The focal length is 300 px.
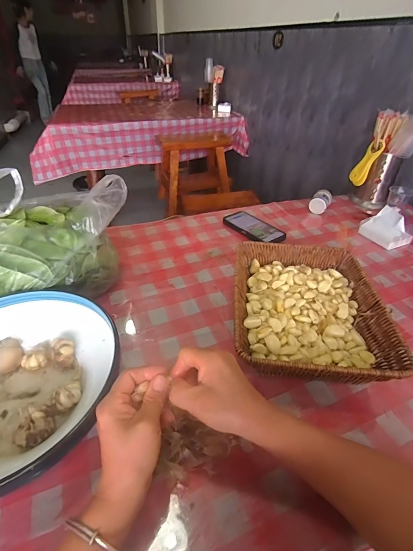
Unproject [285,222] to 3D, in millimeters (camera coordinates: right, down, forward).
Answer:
(224, -154, 847)

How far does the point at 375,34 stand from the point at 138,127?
1.28 meters

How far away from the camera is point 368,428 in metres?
0.41

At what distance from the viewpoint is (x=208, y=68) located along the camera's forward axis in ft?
6.36

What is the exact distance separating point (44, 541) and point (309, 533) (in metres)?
0.26

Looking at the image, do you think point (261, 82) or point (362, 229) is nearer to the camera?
point (362, 229)

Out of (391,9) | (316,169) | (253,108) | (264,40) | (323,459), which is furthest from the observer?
(253,108)

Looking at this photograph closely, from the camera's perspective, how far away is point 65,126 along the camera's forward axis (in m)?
1.66

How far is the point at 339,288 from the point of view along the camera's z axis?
0.55m

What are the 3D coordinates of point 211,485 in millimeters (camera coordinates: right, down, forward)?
(5, 233, 344)

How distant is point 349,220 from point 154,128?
1.41m

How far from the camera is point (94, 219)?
528 millimetres

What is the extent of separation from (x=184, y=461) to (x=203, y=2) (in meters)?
2.85

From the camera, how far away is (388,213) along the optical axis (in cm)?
75.7

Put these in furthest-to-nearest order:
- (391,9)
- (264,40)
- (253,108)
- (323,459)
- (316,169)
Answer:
1. (253,108)
2. (264,40)
3. (316,169)
4. (391,9)
5. (323,459)

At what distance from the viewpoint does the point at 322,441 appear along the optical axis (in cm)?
29.5

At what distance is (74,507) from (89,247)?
0.36 m

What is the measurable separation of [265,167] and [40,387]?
5.605 ft

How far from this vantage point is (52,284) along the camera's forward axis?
479mm

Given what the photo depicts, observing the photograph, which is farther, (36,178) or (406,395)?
(36,178)

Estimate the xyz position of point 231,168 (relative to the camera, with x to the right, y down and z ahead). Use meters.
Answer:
(0.195, -0.833, 2.294)

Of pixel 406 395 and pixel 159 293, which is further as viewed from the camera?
pixel 159 293

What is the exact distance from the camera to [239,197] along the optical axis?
1.70 metres
